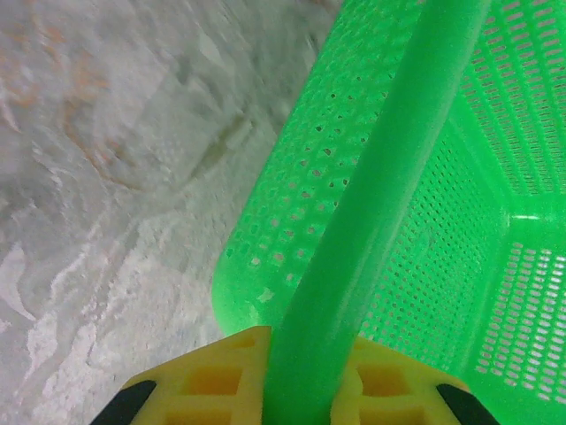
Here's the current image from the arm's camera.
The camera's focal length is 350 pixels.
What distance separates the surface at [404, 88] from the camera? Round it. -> 7 cm
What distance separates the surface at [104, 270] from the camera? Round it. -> 17 cm
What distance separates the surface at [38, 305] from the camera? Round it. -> 16 cm
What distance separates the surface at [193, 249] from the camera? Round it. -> 19 cm
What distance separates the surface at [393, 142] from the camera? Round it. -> 7 cm
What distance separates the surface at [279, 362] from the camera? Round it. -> 6 cm
